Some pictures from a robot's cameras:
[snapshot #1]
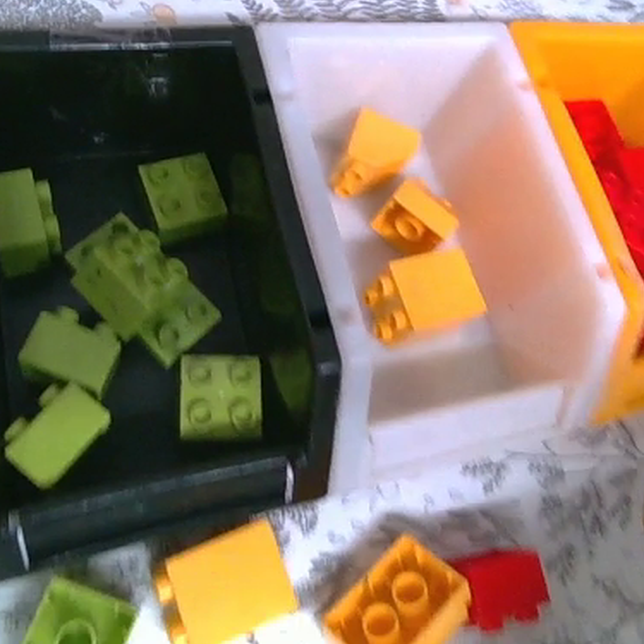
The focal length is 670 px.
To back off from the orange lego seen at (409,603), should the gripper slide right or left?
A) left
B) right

A) left

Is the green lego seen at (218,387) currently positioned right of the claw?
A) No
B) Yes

A) No

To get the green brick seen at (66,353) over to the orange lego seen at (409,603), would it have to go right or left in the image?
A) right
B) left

A) right

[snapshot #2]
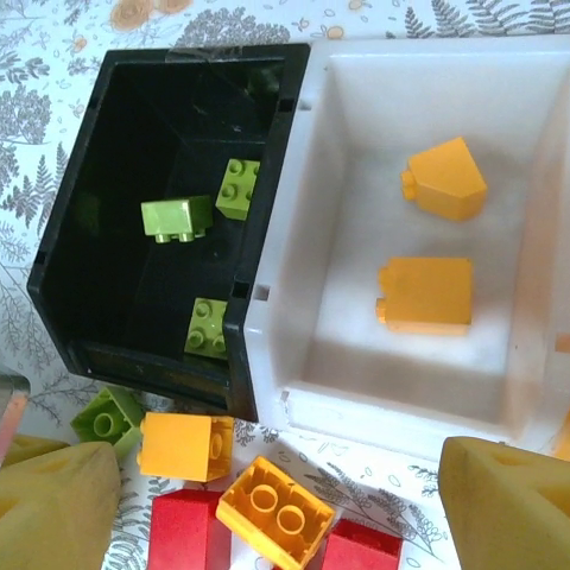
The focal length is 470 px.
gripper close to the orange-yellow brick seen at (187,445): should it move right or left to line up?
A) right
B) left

B) left

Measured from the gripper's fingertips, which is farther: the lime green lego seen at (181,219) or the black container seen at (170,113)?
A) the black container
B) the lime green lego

A) the black container

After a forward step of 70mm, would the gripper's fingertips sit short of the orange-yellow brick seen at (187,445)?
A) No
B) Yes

B) Yes

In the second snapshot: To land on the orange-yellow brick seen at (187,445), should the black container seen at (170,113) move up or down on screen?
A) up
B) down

B) down

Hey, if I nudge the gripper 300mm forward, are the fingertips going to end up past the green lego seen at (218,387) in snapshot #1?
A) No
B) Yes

B) Yes

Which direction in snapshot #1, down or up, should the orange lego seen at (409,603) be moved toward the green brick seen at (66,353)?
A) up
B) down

A) up

